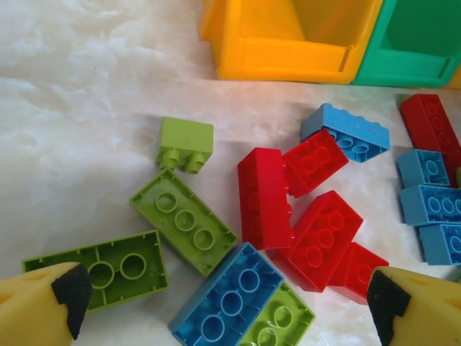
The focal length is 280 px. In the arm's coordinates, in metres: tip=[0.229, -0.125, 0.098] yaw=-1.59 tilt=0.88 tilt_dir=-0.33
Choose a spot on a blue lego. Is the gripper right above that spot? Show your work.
Blue lego: at (362, 140)
Where the gripper would land: (176, 281)
Error right in the image ≈ 0.131 m
Error up in the image ≈ 0.104 m
Image right, in the arm's axes = (cos(yaw), sin(yaw)) = (cos(-1.59), sin(-1.59)) = (-0.019, -1.000)
Image up, in the arm's axes = (-sin(yaw), cos(yaw)) = (1.000, -0.019)
Move = error right · image right + error up · image up = 0.131 · (-0.019, -1.000) + 0.104 · (1.000, -0.019) = (0.102, -0.133) m
Target = tip + move = (0.229, -0.125) + (0.102, -0.133) = (0.331, -0.258) m
Length of the move = √(0.102² + (-0.133)²) = 0.168 m
Lined up (within 0.02 m)? 0.168 ≥ 0.02, so no
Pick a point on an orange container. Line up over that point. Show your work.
Orange container: at (335, 24)
Where the gripper would land: (176, 281)
Error right in the image ≈ 0.119 m
Error up in the image ≈ 0.214 m
Image right, in the arm's axes = (cos(yaw), sin(yaw)) = (cos(-1.59), sin(-1.59)) = (-0.019, -1.000)
Image up, in the arm's axes = (-sin(yaw), cos(yaw)) = (1.000, -0.019)
Move = error right · image right + error up · image up = 0.119 · (-0.019, -1.000) + 0.214 · (1.000, -0.019) = (0.212, -0.123) m
Target = tip + move = (0.229, -0.125) + (0.212, -0.123) = (0.441, -0.248) m
Length of the move = √(0.212² + (-0.123)²) = 0.245 m
Lined up to begin with (within 0.02 m)? 0.245 ≥ 0.02, so no
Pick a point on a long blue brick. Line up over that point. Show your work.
Long blue brick: at (441, 239)
Where the gripper would land: (176, 281)
Error right in the image ≈ 0.205 m
Error up in the image ≈ 0.033 m
Image right, in the arm's axes = (cos(yaw), sin(yaw)) = (cos(-1.59), sin(-1.59)) = (-0.019, -1.000)
Image up, in the arm's axes = (-sin(yaw), cos(yaw)) = (1.000, -0.019)
Move = error right · image right + error up · image up = 0.205 · (-0.019, -1.000) + 0.033 · (1.000, -0.019) = (0.029, -0.206) m
Target = tip + move = (0.229, -0.125) + (0.029, -0.206) = (0.258, -0.331) m
Length of the move = √(0.029² + (-0.206)²) = 0.208 m
Lined up to begin with (within 0.02 m)? 0.208 ≥ 0.02, so no
